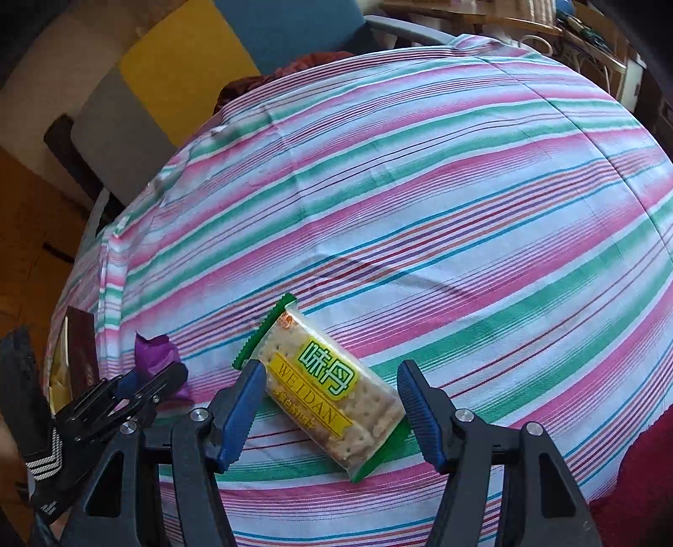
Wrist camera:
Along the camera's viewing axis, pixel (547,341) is 0.111 m out.
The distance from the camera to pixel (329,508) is 0.117 m.
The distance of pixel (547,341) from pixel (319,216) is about 0.185 m.
